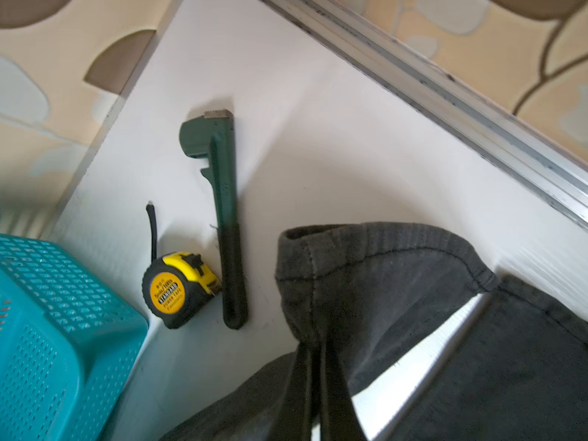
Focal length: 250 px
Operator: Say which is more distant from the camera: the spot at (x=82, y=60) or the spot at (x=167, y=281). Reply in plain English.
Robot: Of the spot at (x=82, y=60) and the spot at (x=167, y=281), the camera is farther from the spot at (x=82, y=60).
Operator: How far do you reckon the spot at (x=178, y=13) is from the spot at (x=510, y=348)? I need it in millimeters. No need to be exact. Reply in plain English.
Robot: From the spot at (x=178, y=13) to the spot at (x=510, y=348) it is 501 millimeters.
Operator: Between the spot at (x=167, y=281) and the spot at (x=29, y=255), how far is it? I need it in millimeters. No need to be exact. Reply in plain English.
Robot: The real-world distance between the spot at (x=29, y=255) and the spot at (x=167, y=281) is approximately 163 millimeters.
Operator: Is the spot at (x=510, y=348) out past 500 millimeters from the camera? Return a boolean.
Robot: false
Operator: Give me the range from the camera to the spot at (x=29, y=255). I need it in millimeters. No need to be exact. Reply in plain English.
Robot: The distance from the camera to the spot at (x=29, y=255) is 294 millimeters.
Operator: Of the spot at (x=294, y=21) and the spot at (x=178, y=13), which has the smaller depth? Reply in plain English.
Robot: Of the two, the spot at (x=294, y=21) and the spot at (x=178, y=13), the one nearest the camera is the spot at (x=294, y=21).
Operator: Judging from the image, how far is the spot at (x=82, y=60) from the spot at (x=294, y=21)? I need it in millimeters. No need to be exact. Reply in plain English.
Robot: The estimated distance from the spot at (x=294, y=21) to the spot at (x=82, y=60) is 258 millimeters.
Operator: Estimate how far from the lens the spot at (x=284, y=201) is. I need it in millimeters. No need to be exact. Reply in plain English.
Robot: The camera depth at the spot at (x=284, y=201) is 270 millimeters.
